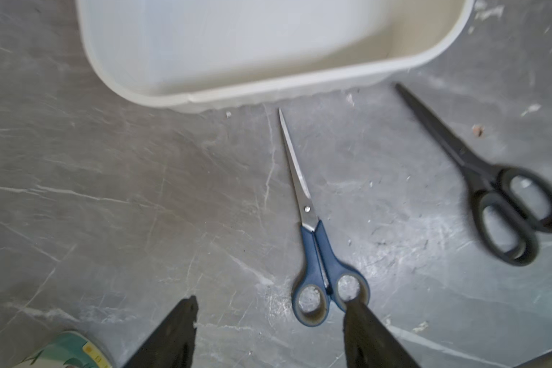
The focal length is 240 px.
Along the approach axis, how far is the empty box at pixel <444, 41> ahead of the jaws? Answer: 10.4 cm forward.
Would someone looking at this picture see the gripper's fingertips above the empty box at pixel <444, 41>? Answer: No.
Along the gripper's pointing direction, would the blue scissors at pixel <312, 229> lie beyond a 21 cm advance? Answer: No
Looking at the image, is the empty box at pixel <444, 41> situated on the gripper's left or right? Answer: Right, I think.
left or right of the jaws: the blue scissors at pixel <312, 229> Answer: Pretty sure it's right.
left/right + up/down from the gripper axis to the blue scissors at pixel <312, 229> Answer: Move the gripper 4.0 cm right and 4.4 cm down.
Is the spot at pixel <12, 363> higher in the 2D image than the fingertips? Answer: No.
